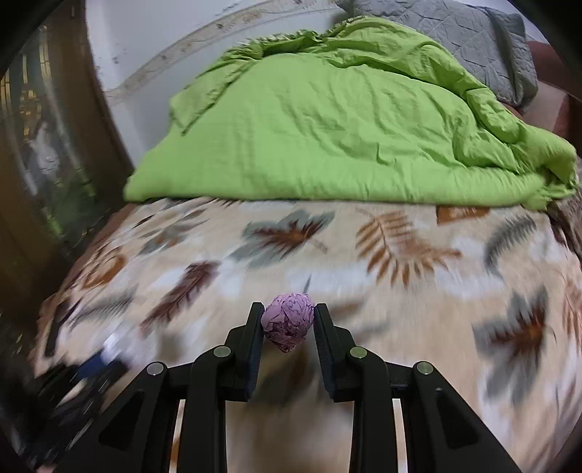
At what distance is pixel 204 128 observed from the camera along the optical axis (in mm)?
454

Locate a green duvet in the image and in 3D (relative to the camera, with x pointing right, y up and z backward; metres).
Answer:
(327, 127), at (0.082, 0.248, -0.395)

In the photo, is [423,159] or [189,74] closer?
[423,159]

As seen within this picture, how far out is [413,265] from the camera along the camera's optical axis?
9.55 inches

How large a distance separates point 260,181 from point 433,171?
323 mm

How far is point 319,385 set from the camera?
178 mm

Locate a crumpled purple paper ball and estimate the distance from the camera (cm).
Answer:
(289, 322), 10.8 cm

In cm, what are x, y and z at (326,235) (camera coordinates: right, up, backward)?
(5.7, 2.3, -32.3)

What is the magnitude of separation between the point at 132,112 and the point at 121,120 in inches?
2.74

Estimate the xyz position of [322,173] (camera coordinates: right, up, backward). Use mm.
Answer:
(63, 140, -381)

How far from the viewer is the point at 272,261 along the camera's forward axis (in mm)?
310

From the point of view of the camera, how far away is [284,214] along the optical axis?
38.7cm

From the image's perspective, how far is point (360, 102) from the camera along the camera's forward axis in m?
0.374

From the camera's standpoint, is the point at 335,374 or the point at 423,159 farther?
the point at 423,159

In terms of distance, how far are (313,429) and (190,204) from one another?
0.490m

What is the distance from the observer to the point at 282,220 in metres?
0.377

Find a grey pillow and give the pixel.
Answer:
[473,44]

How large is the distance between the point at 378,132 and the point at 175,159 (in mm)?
474

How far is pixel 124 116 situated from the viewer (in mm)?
758

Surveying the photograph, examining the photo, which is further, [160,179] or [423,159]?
[160,179]
